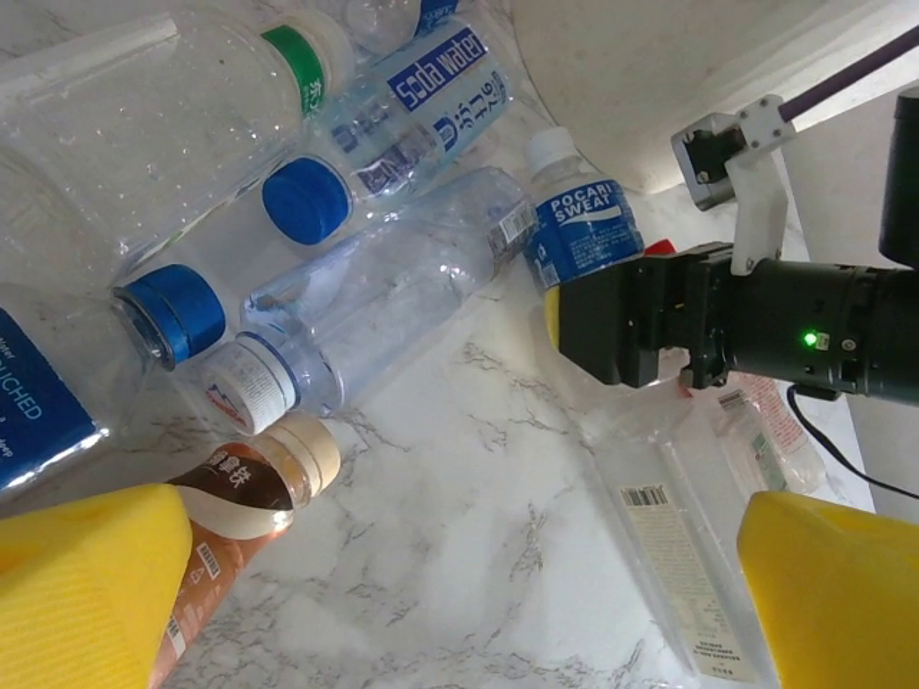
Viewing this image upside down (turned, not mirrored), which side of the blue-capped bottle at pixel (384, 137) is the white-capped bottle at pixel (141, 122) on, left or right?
right
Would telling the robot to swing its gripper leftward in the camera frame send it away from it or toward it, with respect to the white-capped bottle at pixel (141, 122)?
toward it
